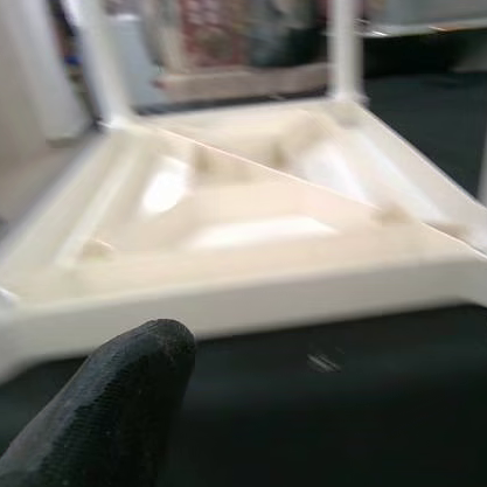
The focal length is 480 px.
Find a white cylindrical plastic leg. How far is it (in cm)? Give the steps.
Location: (347, 65)
Endpoints: (329, 51), (361, 50)
Apparent span = √((361 - 329)² + (51 - 50)²) = 32 px
Physical span ≈ 4.3 cm
Distance from the camera = focal length × physical span / apparent span = 480 × 4.3 / 32 = 64.5 cm
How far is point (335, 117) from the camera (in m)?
0.664
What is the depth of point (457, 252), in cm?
28.5
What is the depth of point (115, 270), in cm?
28.6
